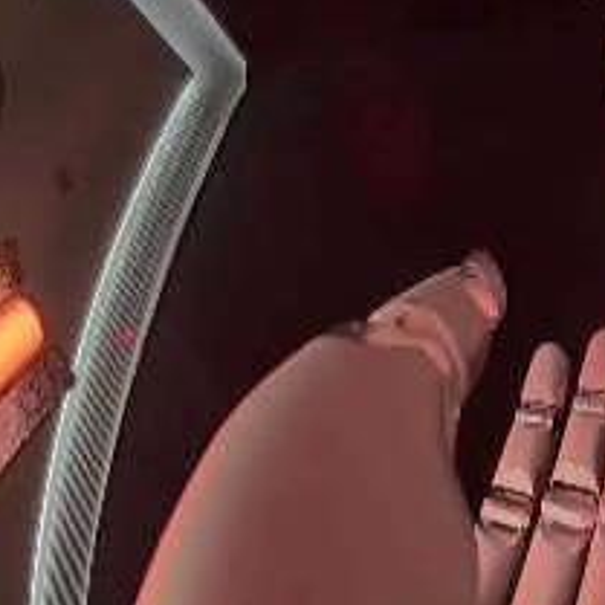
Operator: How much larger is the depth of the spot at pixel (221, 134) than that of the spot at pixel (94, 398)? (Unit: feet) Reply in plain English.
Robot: Just about 0.8 feet.
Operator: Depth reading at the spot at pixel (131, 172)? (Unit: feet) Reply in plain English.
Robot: Estimated at 4.5 feet.
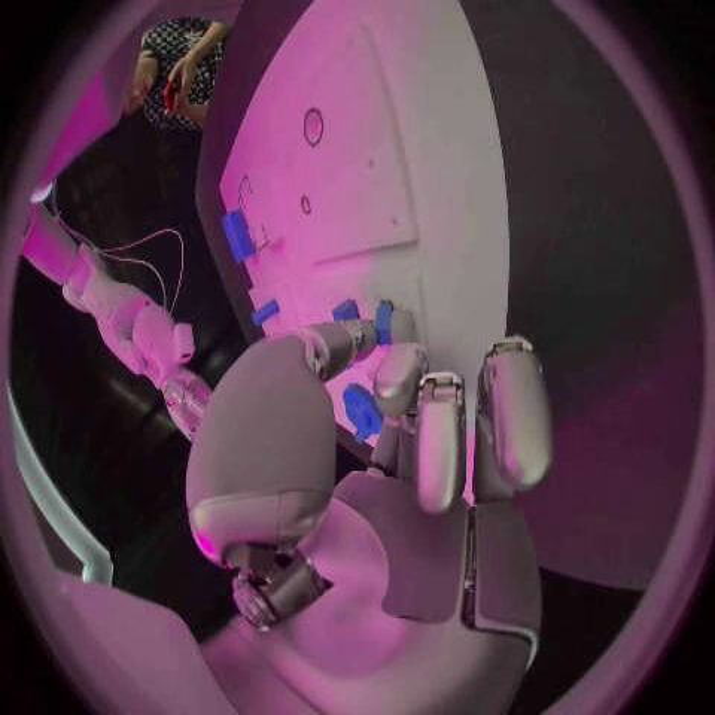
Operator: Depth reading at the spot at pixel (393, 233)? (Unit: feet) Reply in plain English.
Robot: Estimated at 0.4 feet.
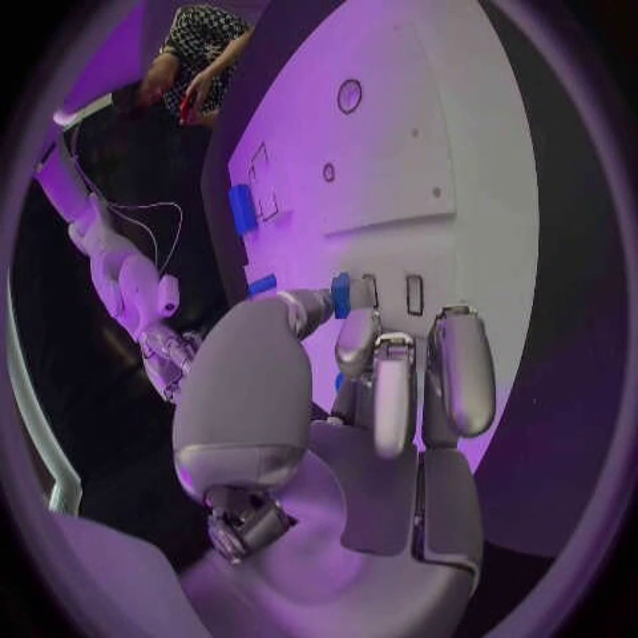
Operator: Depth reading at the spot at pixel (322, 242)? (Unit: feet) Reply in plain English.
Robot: Estimated at 0.5 feet.
